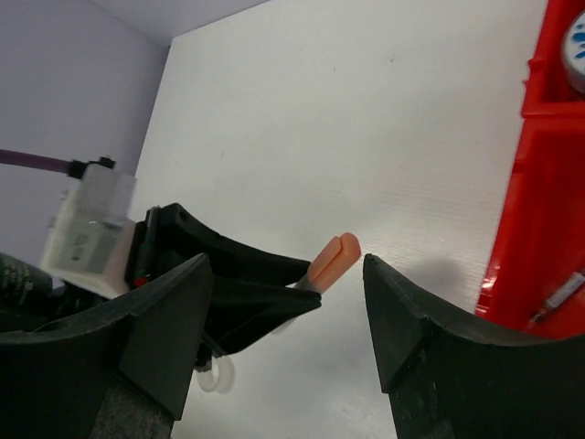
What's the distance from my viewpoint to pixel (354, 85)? Around 43.4 cm
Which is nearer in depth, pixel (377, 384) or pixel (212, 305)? Pixel (212, 305)
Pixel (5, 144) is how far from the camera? Around 65.3 cm
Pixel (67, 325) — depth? Around 7.7 cm
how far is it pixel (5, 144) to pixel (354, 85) Around 64.6 cm
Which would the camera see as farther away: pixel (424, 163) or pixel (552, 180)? Pixel (424, 163)
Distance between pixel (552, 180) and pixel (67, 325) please Around 29.6 cm
